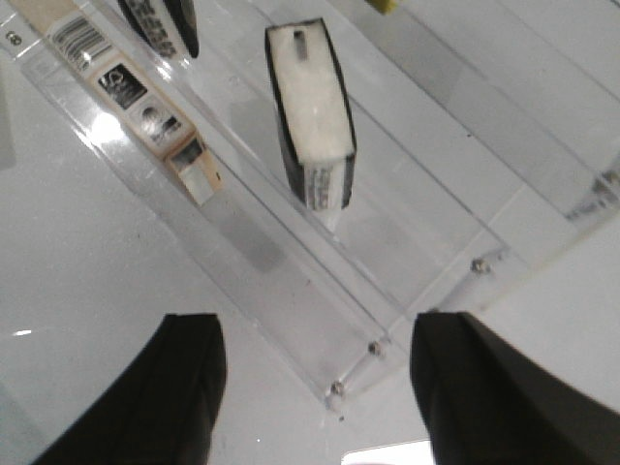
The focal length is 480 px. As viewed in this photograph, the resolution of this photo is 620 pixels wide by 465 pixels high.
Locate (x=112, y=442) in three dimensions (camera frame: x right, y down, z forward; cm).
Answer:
(-3.0, 3.4, 7.4)

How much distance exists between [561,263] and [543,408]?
0.885 ft

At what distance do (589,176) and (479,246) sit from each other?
92 mm

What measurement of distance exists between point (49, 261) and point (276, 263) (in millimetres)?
143

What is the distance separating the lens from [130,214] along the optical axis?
1.022 feet

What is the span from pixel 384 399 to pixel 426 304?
63 mm

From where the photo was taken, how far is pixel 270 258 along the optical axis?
308mm

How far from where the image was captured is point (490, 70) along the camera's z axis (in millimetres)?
343

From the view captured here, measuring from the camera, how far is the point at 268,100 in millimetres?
332

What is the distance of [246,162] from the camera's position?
321 mm

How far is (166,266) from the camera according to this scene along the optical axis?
304mm

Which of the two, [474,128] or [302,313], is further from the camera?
[474,128]

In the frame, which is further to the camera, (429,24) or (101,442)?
(429,24)

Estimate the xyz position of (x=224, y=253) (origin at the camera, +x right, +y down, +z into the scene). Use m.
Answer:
(-0.053, 0.021, 0.307)

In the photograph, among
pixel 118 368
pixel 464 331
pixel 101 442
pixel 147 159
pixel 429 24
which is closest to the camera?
pixel 101 442

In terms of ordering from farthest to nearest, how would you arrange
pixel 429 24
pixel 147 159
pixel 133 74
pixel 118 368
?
pixel 429 24
pixel 147 159
pixel 118 368
pixel 133 74

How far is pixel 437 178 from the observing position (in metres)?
0.322

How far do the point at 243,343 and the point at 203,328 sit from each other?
0.647ft

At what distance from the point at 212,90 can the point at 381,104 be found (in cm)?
11.8

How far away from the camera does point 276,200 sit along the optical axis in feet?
1.037

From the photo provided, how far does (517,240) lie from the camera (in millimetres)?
314

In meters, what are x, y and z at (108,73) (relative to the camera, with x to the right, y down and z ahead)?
(-0.097, -0.073, 0.236)

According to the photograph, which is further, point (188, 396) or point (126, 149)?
point (126, 149)
